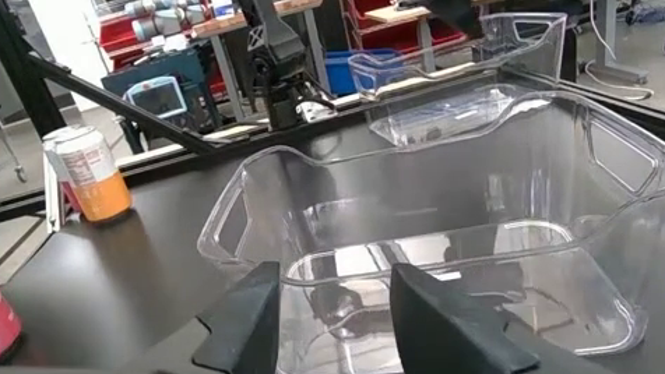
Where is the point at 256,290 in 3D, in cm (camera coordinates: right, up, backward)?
(-1.5, -2.0, -8.4)

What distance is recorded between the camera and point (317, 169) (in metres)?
0.413

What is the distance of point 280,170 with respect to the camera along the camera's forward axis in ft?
1.379

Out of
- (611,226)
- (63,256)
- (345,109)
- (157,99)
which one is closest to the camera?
(611,226)

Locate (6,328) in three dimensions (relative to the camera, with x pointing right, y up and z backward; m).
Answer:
(-0.287, -0.125, -0.368)

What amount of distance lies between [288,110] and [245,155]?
10.0 cm

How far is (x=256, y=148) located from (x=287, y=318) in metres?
0.495

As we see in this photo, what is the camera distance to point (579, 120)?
1.048 feet

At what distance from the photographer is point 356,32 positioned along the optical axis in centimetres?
286.0

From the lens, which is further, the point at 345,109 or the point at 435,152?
the point at 345,109

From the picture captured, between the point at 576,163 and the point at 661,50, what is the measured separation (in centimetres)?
343.4

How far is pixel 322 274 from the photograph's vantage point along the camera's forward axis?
1.276ft

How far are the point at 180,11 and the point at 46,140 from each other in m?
2.154

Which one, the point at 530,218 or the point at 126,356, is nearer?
the point at 126,356

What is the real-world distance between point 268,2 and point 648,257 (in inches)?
22.77

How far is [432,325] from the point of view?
8.2 cm

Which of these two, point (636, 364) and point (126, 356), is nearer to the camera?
point (636, 364)

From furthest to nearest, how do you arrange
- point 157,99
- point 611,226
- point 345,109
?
point 157,99 > point 345,109 > point 611,226

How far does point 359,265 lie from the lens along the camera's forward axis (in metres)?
0.389

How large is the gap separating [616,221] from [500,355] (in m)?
0.212

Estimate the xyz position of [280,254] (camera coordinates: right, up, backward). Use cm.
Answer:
(-4.8, -6.1, -40.5)

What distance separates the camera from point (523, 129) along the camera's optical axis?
394 millimetres

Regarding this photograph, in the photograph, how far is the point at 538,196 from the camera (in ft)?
1.286
